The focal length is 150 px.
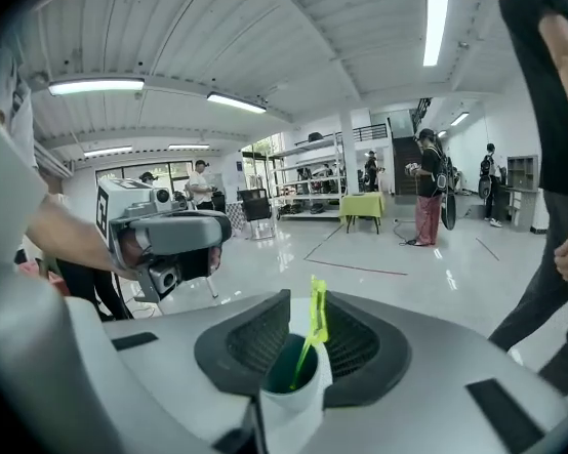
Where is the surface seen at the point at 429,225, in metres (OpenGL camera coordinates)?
(1.910, -0.020, -1.555)

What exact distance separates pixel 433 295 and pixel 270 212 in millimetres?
2694

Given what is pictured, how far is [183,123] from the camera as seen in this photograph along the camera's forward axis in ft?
9.999

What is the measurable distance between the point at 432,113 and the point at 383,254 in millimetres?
4858

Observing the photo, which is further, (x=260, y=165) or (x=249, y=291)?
(x=260, y=165)

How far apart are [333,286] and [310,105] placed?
396.7 cm

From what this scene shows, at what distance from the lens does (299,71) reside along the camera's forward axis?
185.1 cm

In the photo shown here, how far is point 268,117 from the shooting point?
3.529 m

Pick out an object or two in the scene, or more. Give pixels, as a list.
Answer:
- yellow-green star stick (319, 321)
- cup (293, 403)

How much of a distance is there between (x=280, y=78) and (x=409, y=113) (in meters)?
7.460

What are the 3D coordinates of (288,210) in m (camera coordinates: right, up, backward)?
(0.123, 0.447, -4.226)

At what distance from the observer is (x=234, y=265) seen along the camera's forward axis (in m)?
2.199

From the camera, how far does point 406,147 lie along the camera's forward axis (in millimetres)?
5028

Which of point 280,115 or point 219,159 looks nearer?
point 280,115

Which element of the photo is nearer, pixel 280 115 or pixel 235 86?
pixel 235 86

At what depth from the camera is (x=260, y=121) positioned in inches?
147.88

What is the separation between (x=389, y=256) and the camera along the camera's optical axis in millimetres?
1691

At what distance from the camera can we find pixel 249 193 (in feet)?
9.641
